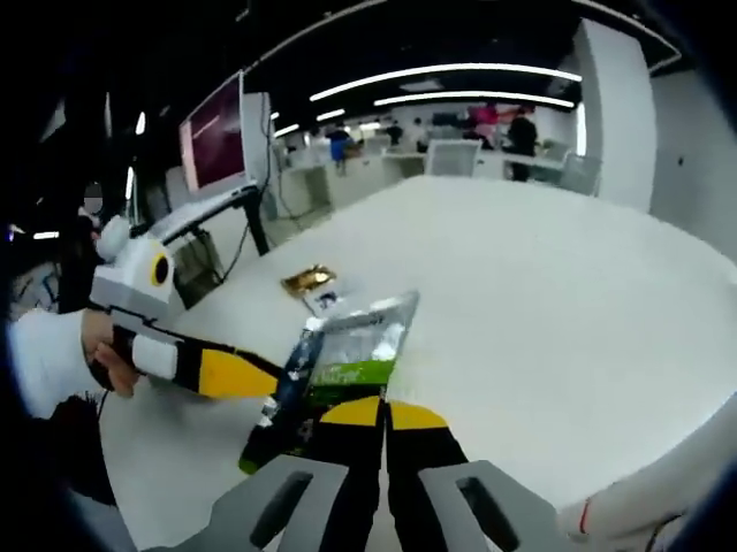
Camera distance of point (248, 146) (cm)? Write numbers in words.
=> Thirty-five centimetres.
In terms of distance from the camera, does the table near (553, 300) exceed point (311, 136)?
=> No.
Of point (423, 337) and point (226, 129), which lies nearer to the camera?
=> Point (423, 337).
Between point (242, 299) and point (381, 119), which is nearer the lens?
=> Point (242, 299).
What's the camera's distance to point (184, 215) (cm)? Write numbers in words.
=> Thirty-two centimetres.
